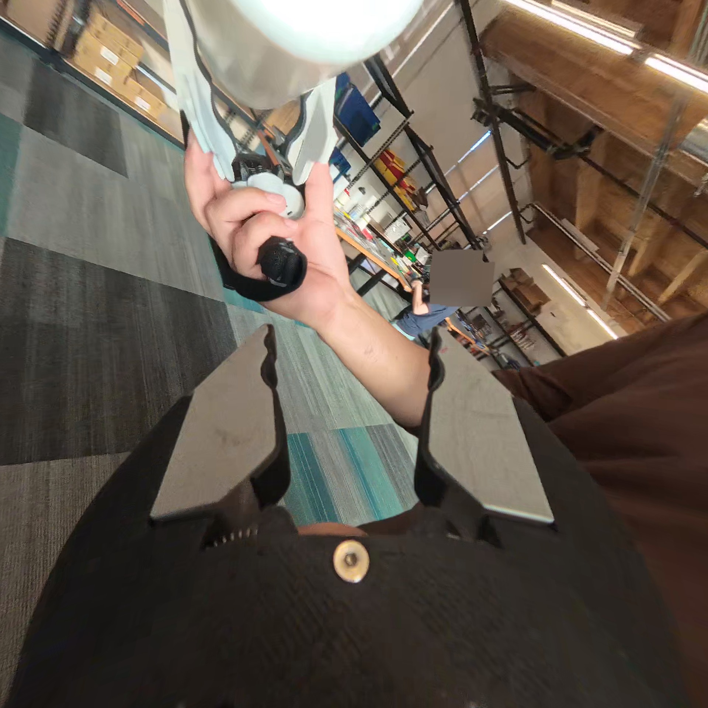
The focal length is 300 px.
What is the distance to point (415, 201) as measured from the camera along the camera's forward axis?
4360 mm

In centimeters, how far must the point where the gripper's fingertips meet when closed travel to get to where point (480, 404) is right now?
8.1

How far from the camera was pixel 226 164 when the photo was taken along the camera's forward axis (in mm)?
220

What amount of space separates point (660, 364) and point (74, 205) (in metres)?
2.210

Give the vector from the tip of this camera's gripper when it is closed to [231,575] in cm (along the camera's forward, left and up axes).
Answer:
(-10.4, 1.9, -5.1)

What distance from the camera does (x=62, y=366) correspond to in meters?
1.031

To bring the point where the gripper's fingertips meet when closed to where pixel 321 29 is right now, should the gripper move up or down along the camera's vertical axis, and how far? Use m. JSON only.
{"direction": "up", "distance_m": 0.078}

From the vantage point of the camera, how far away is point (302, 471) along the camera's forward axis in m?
1.541

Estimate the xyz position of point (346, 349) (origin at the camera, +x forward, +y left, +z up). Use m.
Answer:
(0.288, 0.008, 0.004)

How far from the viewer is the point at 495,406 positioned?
8.6 cm

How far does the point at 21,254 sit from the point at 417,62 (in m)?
4.240

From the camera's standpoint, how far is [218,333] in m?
1.687

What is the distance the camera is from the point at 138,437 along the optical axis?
1.074 metres

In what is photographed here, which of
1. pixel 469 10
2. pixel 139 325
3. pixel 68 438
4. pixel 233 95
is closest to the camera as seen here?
pixel 233 95

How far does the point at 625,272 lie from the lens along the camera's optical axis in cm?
488.9

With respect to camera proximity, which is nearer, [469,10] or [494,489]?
[494,489]

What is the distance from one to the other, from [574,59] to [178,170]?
149.53 inches

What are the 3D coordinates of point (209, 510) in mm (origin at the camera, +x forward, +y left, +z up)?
(61, 30, -32)

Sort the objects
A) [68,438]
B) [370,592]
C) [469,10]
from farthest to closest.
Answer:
[469,10]
[68,438]
[370,592]

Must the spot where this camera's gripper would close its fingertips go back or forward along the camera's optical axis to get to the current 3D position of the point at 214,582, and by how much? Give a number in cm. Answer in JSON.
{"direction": "back", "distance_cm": 10.5}

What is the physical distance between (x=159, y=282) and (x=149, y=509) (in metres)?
1.865

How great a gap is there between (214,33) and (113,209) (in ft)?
6.837

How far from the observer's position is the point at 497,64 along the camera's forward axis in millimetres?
3728

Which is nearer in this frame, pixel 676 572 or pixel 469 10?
pixel 676 572

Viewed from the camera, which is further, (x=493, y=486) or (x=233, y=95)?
(x=233, y=95)

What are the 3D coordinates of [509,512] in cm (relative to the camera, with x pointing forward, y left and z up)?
(6.1, -3.2, -3.2)

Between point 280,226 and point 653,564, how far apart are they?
0.365m
